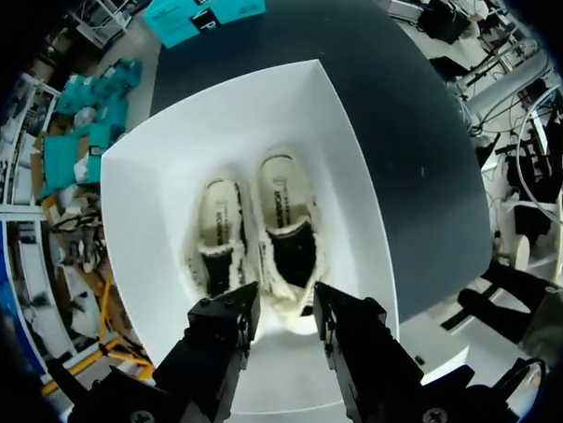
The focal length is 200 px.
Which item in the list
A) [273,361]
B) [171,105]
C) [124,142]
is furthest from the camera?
[171,105]

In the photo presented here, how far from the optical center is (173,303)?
264 mm

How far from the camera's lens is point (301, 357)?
0.893ft

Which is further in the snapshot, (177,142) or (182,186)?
(182,186)

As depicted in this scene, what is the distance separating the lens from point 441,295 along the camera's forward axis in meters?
0.270

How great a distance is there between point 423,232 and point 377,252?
0.188m

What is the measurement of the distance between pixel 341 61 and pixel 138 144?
1.288 ft

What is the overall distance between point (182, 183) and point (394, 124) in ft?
1.280

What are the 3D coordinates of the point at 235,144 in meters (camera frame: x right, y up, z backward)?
(-0.075, 0.109, -0.301)

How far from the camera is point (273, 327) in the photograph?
0.284 metres

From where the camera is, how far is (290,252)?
222mm

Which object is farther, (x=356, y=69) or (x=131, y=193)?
(x=356, y=69)

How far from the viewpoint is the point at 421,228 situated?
28.0 centimetres

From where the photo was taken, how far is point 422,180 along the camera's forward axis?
0.928ft

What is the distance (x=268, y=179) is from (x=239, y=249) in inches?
4.09

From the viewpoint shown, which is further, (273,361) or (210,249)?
(273,361)

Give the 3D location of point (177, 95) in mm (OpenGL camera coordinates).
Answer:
(-222, 246, -324)

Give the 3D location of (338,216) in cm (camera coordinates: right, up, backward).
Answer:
(8.6, -0.7, -28.8)

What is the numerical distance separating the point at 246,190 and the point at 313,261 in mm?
143

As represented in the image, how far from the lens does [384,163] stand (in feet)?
0.949

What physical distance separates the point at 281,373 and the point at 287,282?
0.217 metres

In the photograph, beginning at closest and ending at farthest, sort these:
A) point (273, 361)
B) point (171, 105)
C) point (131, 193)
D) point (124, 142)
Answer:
point (124, 142) → point (131, 193) → point (273, 361) → point (171, 105)

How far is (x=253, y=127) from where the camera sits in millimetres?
277
